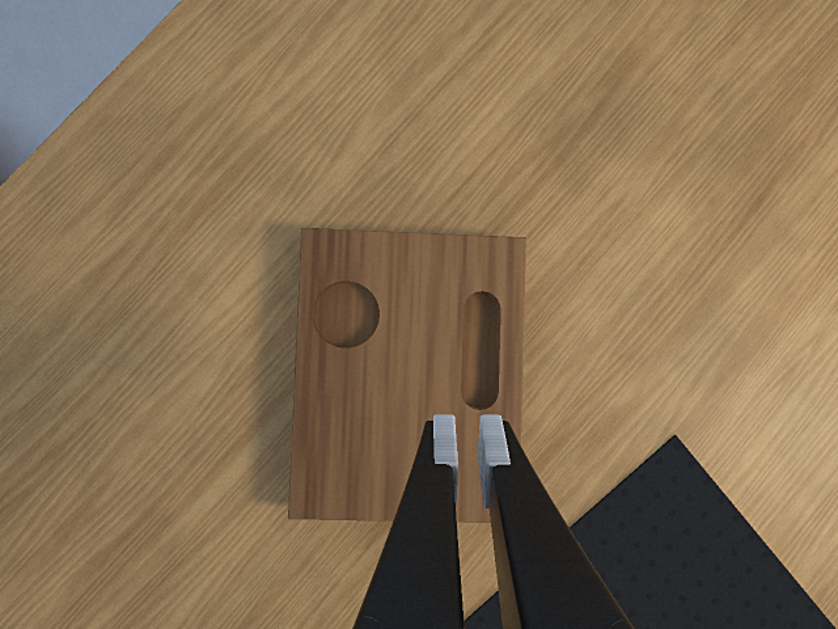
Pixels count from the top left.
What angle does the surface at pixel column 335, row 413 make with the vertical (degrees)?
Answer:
90
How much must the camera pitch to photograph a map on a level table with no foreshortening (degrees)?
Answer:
4
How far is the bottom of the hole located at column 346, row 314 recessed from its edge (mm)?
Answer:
6
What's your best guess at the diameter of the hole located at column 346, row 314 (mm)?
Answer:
28
